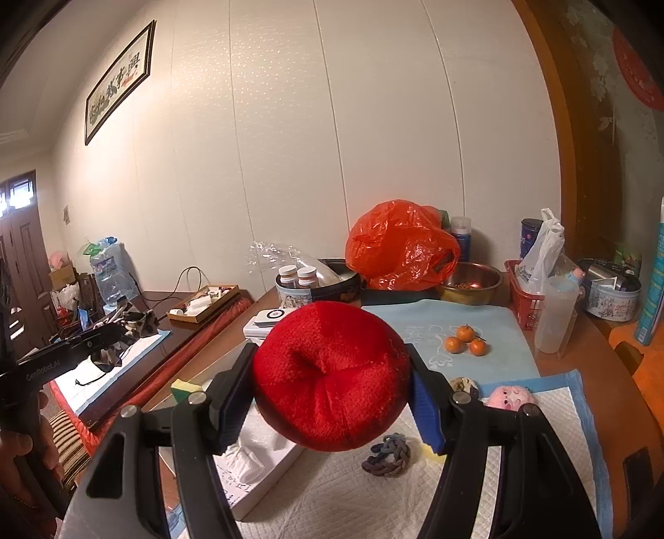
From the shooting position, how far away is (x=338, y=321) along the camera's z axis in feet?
0.330

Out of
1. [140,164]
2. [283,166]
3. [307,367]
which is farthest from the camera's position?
[140,164]

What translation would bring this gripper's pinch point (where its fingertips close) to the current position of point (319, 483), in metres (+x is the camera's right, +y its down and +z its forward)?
(-0.015, 0.222, 0.120)

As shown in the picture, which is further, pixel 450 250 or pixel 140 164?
pixel 140 164

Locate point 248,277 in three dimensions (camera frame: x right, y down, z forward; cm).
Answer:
(-35.6, -0.8, 108.0)

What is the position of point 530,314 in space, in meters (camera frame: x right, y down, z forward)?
(0.431, 0.076, 0.424)

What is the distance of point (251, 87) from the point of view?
2.430 feet

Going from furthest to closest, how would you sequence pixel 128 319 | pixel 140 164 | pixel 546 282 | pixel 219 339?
1. pixel 140 164
2. pixel 219 339
3. pixel 546 282
4. pixel 128 319

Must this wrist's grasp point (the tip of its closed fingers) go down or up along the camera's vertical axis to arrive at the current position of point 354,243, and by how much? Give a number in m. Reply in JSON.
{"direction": "up", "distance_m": 0.129}

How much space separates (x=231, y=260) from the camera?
1.071m

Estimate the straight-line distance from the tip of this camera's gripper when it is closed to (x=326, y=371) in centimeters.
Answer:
3.7

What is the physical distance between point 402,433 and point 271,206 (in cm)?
85.0

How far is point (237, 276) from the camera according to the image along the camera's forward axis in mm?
1095

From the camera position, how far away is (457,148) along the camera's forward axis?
2.128 feet

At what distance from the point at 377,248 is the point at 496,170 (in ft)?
1.636

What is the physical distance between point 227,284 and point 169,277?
0.467 metres

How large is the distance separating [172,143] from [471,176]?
1.273 m

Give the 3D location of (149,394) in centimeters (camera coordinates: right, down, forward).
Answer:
(-51.4, 32.7, 53.8)

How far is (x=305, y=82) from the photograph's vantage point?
691 millimetres

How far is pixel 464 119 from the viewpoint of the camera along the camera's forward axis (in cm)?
60.1

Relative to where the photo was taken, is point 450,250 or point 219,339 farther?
point 219,339

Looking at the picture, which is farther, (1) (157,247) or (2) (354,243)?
(1) (157,247)

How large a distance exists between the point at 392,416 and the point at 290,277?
0.666 metres

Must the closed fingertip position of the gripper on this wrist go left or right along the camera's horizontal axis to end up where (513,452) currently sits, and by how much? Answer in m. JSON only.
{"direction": "right", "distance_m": 0.055}

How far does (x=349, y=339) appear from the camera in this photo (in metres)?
0.095

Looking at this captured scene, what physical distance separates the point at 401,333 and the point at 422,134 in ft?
1.972

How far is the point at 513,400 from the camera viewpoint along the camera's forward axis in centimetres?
26.1
